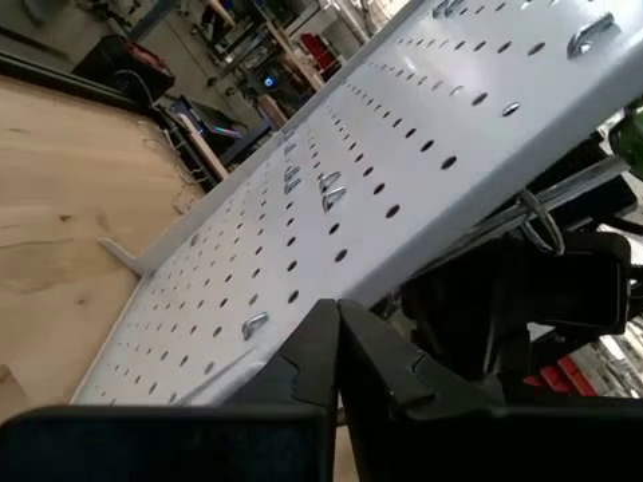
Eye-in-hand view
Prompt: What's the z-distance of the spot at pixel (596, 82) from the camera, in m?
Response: 0.121 metres

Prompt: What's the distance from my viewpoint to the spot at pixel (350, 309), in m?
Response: 0.098 metres

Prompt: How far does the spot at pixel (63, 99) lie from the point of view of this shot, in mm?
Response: 578 millimetres

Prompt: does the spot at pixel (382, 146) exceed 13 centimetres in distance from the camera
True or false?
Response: True

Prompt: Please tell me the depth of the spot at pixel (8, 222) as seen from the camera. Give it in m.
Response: 0.373 metres

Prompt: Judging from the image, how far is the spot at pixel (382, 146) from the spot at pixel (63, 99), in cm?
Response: 55.6 centimetres

